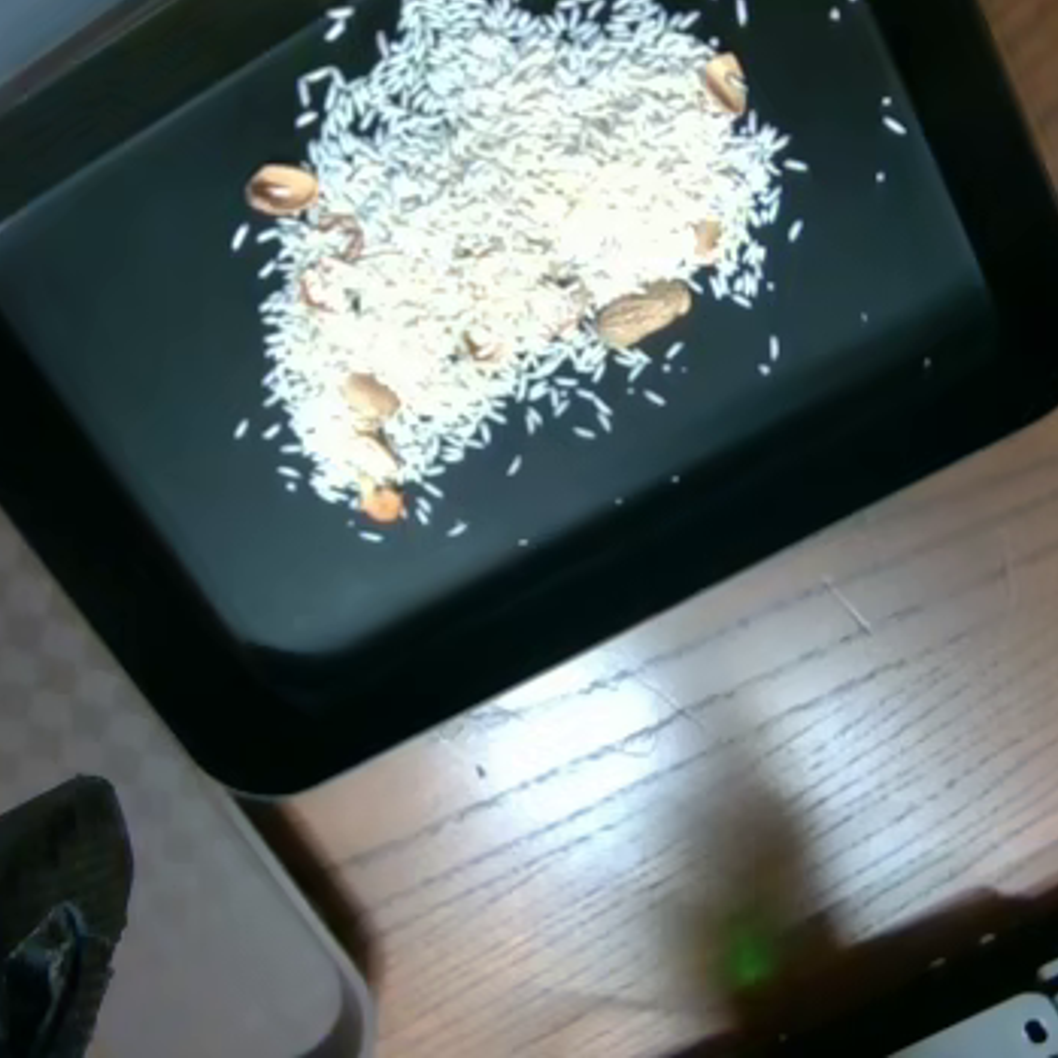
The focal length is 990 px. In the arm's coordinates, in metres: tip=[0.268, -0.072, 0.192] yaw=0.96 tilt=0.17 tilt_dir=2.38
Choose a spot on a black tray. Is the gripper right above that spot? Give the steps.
Black tray: pixel (53, 289)
Where the gripper would land: (586, 451)
Error right in the image ~ -0.151 m
Error up in the image ~ 0.047 m
Image right, in the arm's axes = (cos(yaw), sin(yaw)) = (cos(0.96), sin(0.96)) = (0.574, 0.819)
Image up, in the arm's axes = (-sin(yaw), cos(yaw)) = (-0.819, 0.574)
Move = error right * image right + error up * image up = -0.151 * (0.574, 0.819) + 0.047 * (-0.819, 0.574) = (-0.125, -0.097) m
Goal = tip + move = (0.268, -0.072) + (-0.125, -0.097) = (0.143, -0.169) m
Length of the move = sqrt((-0.125)**2 + (-0.097)**2) = 0.158 m
Lined up (within 0.02 m)? 0.158 >= 0.02, so no
